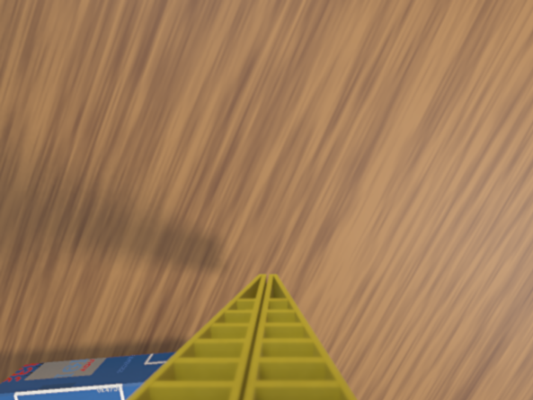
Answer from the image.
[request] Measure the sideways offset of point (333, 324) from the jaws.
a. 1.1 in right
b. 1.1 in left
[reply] a.
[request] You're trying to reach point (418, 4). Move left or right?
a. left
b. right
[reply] b.
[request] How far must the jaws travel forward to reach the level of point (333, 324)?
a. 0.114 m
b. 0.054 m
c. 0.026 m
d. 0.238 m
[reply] c.
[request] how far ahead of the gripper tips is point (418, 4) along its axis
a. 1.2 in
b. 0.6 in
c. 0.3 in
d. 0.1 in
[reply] a.
